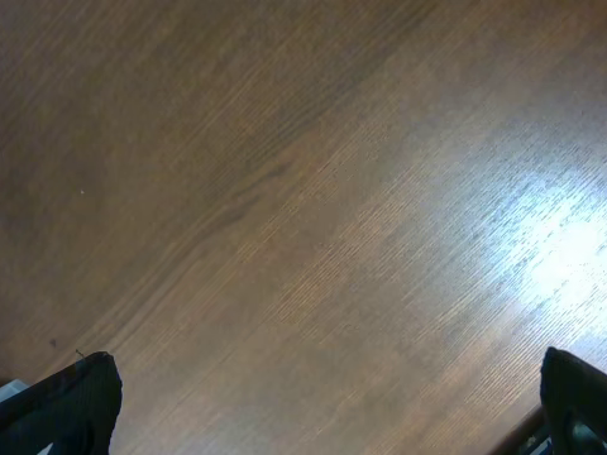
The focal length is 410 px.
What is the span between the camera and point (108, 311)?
13.61 inches

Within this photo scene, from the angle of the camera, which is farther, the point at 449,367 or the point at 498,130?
the point at 449,367

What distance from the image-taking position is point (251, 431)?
362mm

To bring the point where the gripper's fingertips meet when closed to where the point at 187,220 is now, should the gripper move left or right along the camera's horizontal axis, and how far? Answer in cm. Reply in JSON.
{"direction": "left", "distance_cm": 9.6}

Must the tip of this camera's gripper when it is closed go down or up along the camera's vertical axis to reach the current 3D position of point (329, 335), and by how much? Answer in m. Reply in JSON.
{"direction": "down", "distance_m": 0.057}

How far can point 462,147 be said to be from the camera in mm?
326

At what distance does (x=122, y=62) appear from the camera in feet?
1.039

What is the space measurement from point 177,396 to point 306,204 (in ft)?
0.657

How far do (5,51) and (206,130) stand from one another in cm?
16.2

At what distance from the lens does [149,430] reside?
14.23 inches

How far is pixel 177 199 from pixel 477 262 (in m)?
0.252

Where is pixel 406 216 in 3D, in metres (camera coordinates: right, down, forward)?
(0.085, -0.009, 0.334)

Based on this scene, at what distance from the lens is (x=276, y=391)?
356 mm

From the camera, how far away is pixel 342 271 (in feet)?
1.118

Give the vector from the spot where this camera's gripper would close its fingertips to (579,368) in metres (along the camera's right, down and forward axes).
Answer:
(0.053, -0.006, -0.015)

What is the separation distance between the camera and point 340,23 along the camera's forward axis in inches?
12.29

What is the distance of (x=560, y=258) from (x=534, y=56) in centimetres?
16.7

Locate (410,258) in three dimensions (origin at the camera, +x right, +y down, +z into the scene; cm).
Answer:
(8.9, 2.6, 33.9)

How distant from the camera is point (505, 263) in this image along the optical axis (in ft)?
1.115

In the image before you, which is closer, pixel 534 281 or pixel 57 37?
pixel 57 37

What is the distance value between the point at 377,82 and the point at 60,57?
0.245 metres

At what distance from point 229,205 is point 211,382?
15.4 cm

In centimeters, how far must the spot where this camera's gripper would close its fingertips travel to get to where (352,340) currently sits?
26.5

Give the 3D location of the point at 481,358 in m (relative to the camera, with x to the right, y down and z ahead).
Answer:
(0.155, 0.114, 0.352)
